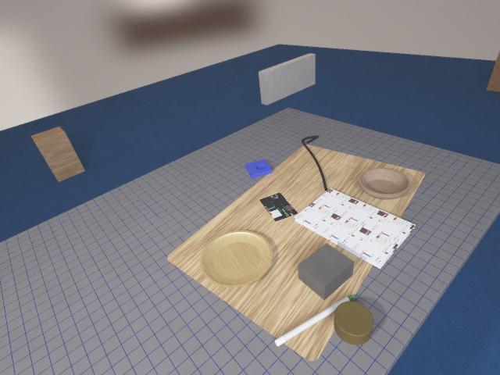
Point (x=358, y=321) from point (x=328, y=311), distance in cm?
4.7

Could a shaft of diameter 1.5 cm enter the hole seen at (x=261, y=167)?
yes

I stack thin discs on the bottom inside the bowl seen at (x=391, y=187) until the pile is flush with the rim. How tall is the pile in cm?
2.1

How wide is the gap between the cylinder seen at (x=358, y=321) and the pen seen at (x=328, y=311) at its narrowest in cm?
0.5

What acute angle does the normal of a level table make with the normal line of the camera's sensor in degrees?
55

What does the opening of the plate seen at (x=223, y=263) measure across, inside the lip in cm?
12.5

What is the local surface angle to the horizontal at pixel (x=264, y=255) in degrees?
21

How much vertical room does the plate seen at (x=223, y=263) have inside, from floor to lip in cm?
0.8

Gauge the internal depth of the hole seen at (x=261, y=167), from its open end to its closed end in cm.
0.8

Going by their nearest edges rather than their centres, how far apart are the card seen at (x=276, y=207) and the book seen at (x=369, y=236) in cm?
1.0

